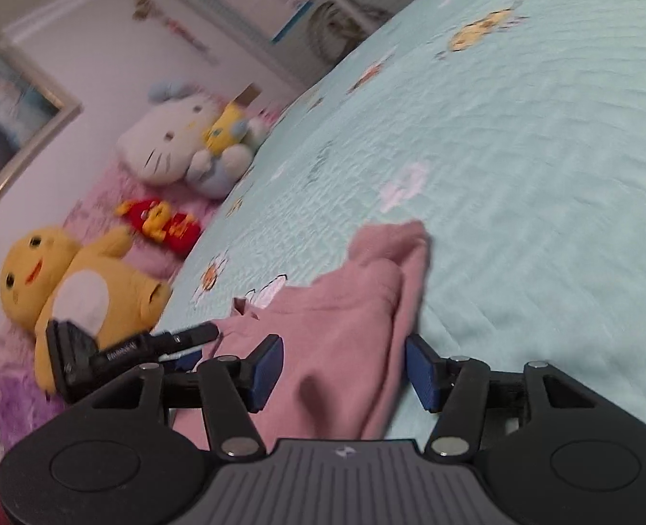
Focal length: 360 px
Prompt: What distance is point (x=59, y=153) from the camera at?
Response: That's 129.2 cm.

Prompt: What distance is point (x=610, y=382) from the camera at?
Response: That's 7.2 cm.

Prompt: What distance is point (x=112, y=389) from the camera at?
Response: That's 7.6 cm.

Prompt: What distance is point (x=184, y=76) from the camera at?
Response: That's 184.2 cm.

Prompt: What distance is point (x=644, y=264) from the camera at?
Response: That's 7.8 cm.

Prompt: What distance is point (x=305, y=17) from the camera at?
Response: That's 191.5 cm.

